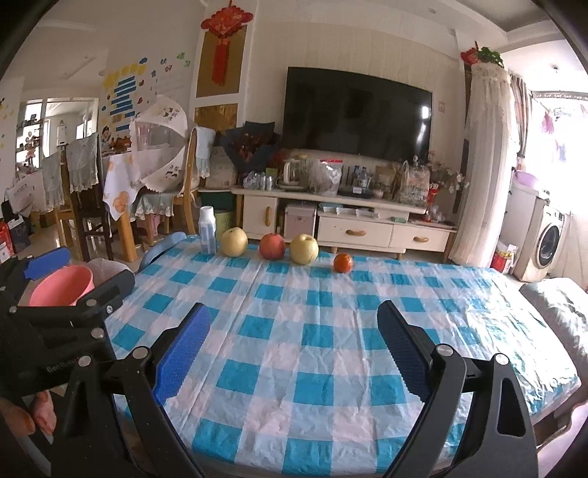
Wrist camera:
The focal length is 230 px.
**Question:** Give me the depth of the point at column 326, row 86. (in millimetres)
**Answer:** 1439 millimetres

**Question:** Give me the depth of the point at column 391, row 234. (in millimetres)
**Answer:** 1591 millimetres

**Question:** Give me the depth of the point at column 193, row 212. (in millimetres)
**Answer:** 1586 millimetres

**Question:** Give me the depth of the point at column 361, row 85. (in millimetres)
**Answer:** 1404 millimetres

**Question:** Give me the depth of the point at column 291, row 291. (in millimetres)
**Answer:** 505 millimetres

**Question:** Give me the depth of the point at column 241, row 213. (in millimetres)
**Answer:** 1662 millimetres

